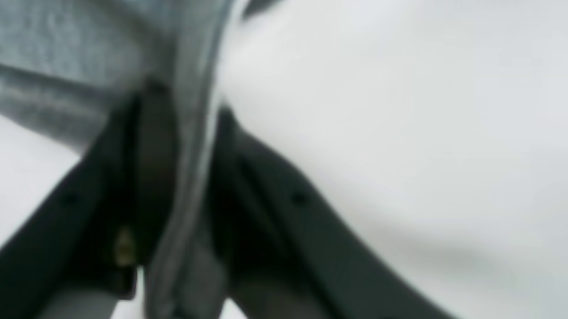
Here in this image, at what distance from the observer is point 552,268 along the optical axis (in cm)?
14.0

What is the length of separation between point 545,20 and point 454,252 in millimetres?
60

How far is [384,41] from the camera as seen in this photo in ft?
0.413

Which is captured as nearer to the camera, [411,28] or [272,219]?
[272,219]

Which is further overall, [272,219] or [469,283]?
[469,283]

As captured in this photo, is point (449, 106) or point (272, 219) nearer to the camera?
point (272, 219)

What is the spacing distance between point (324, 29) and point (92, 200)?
0.075m

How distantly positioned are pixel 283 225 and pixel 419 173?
6.7 cm

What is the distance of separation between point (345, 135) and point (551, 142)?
0.154ft

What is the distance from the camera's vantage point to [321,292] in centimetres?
6.5

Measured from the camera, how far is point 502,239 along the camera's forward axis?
5.46 inches

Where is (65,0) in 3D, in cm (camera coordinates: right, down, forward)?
(-5.5, -4.0, 11.6)

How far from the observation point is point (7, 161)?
14.2 centimetres

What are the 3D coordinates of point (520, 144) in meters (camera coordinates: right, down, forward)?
(0.055, -0.004, 0.131)

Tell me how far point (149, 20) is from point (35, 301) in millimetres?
79

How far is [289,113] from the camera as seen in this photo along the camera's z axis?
0.133 metres

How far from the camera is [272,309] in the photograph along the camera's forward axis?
82mm

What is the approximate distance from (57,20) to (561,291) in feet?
0.481

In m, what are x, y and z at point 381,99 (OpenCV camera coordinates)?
(0.023, -0.015, 0.130)

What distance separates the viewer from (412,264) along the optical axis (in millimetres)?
143

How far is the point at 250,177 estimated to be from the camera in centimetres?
9.0
